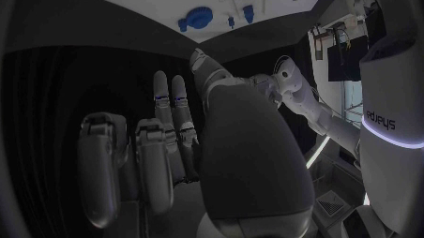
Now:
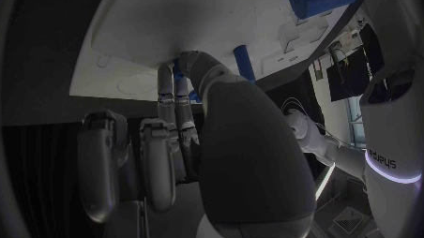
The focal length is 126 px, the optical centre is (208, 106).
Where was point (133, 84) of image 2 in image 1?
out of view
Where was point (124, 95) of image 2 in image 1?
out of view
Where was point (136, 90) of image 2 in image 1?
out of view
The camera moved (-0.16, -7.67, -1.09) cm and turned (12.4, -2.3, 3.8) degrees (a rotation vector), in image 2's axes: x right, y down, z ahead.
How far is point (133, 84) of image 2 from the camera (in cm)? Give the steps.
Match in image 1: out of view, so can't triangulate
Estimated depth: about 16.0 cm
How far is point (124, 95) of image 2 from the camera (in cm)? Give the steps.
Match in image 1: out of view, so can't triangulate
Estimated depth: about 17.7 cm
